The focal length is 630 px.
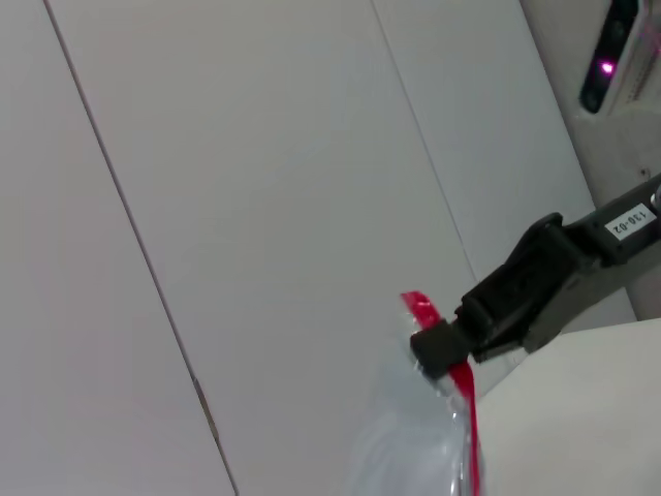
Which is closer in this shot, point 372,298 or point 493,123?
point 372,298

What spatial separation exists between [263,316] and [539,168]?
0.465m

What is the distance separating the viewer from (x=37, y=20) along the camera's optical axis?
0.433 m

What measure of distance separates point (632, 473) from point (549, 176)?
0.430m

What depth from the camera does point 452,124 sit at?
701mm

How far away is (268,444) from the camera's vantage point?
1.542 ft

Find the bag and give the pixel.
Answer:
[408, 439]

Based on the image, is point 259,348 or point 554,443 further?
point 554,443

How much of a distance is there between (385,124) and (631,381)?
0.341 m

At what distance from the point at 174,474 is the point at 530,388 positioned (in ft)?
1.322

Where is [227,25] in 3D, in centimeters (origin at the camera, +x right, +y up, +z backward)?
(-8.1, 19.0, -53.5)

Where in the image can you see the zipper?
(465, 393)

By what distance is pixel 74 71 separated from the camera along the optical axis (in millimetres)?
442

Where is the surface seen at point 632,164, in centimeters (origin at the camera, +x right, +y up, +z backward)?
(40.1, 11.2, -82.6)

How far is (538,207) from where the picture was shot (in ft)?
2.541

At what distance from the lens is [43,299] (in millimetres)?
395

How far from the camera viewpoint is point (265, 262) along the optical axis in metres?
0.505

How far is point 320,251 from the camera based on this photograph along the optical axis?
543 mm

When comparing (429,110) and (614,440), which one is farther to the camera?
(429,110)
